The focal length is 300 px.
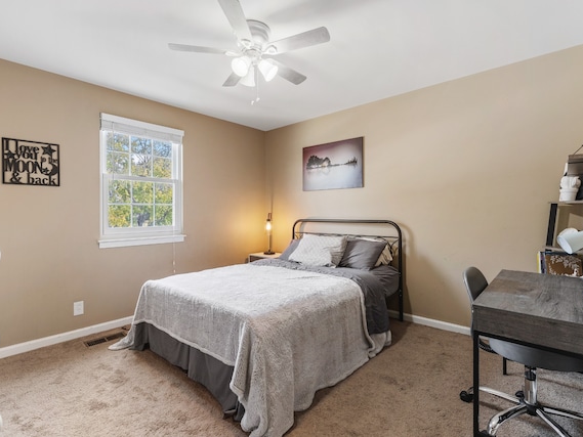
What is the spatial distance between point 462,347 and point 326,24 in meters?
2.91

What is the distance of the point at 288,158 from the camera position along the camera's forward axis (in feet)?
14.8

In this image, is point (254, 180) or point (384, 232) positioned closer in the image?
point (384, 232)

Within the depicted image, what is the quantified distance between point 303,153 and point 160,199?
2032mm

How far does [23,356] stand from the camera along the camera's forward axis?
248 cm

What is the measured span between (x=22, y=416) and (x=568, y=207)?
166 inches

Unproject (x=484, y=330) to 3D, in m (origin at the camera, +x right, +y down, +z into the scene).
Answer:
(0.90, 0.52, 1.45)

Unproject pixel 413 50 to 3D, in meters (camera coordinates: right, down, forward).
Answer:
(0.99, -1.37, 2.50)

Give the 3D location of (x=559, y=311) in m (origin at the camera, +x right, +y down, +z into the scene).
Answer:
(1.18, 0.41, 1.38)

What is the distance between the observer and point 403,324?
131 inches

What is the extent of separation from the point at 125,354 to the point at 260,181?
9.74 ft

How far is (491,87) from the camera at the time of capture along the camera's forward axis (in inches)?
114

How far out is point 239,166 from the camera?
14.4 feet

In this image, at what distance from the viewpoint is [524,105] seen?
2740mm

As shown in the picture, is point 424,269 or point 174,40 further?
point 424,269

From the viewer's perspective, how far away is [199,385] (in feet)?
6.98

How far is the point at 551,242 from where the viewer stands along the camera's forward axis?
2518mm

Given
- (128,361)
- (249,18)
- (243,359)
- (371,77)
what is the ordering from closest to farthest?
(243,359) → (249,18) → (128,361) → (371,77)

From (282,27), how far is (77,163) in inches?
92.0

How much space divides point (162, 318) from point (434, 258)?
107 inches

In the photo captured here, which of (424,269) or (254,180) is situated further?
(254,180)

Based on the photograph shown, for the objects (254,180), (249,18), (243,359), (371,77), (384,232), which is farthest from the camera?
(254,180)

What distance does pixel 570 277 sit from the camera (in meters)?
2.01
